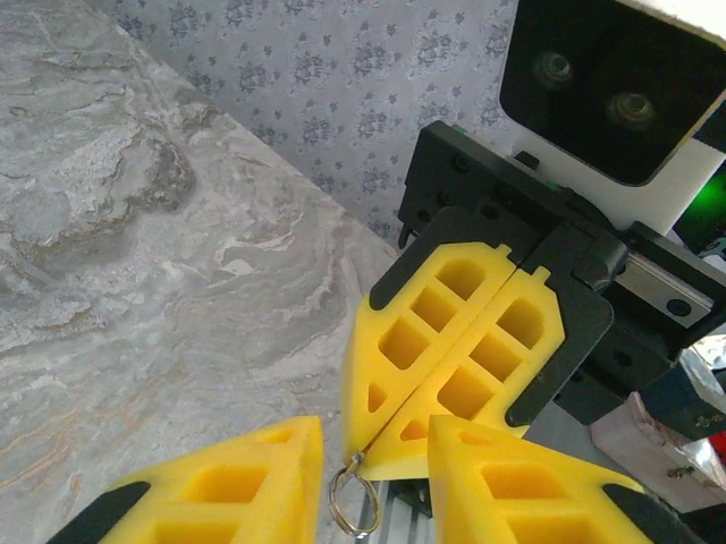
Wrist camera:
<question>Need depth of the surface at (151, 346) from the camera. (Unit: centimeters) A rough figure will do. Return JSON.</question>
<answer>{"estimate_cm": 34}</answer>
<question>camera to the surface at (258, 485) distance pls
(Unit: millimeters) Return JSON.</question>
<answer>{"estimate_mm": 71}</answer>
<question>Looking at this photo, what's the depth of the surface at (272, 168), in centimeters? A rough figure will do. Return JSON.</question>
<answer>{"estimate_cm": 59}</answer>
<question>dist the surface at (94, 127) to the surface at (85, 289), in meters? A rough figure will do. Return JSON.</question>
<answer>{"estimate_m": 0.19}</answer>
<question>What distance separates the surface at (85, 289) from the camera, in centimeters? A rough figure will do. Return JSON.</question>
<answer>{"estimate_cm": 34}</answer>
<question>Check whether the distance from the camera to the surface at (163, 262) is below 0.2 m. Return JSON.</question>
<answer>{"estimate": false}</answer>
